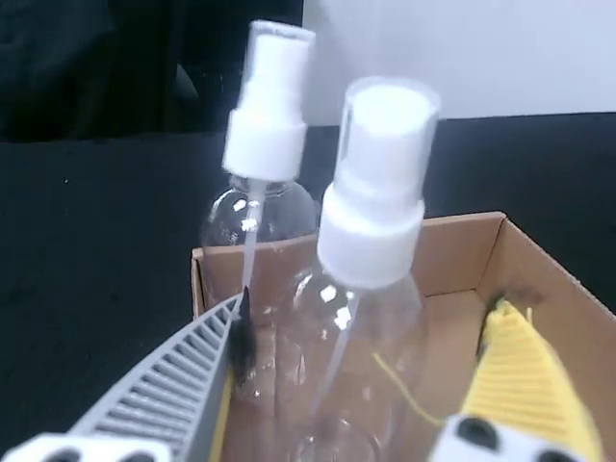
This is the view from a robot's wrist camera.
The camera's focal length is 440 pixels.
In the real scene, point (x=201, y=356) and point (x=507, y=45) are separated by 38 inches, point to point.
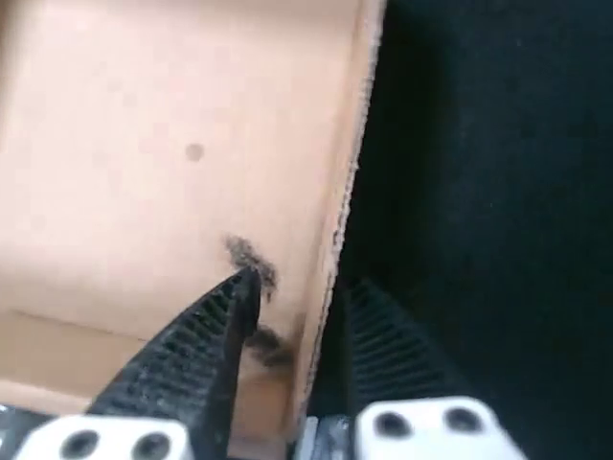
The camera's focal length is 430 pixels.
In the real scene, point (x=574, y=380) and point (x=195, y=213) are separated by 5 inches, point to point.
